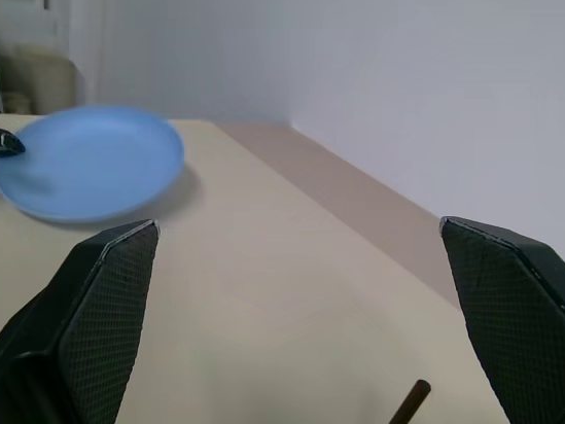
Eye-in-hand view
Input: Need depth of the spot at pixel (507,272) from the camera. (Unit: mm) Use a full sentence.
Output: From the lens, the spot at pixel (507,272) is about 75 mm away.
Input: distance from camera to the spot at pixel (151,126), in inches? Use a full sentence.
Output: From where the picture was taken, the spot at pixel (151,126) is about 20.2 in away.
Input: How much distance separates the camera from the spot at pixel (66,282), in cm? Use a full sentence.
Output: From the viewpoint of this photo, the spot at pixel (66,282) is 6.5 cm away.
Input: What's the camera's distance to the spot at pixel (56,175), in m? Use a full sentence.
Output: The camera is separated from the spot at pixel (56,175) by 0.435 m.
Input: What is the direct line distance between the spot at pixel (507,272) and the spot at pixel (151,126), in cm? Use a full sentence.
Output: distance from the spot at pixel (507,272) to the spot at pixel (151,126) is roughly 50.0 cm
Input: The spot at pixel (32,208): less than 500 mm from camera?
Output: Yes
